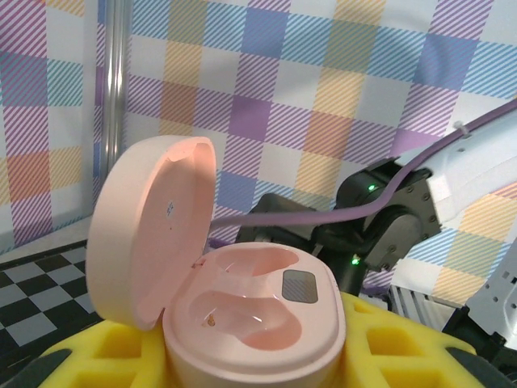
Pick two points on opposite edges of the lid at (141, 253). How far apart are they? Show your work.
Real size ≈ 3.9 cm
Opposite edges: (121, 322), (176, 135)
Size in the image = √((176 - 121)² + (322 - 135)²) = 195 px
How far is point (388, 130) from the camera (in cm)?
64.5
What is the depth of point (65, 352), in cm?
6.0
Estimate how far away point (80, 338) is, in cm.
6.4
